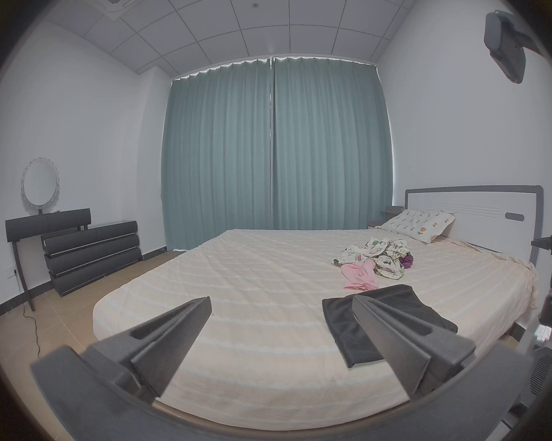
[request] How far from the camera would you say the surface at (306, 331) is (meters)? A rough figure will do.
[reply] Estimated at 0.31m.
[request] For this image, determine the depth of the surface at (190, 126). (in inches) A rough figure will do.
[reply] 75in or so.
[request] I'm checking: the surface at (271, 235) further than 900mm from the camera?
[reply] Yes
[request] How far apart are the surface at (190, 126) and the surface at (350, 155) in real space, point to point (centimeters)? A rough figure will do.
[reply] They're about 223cm apart.
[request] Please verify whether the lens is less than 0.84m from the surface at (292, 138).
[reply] No
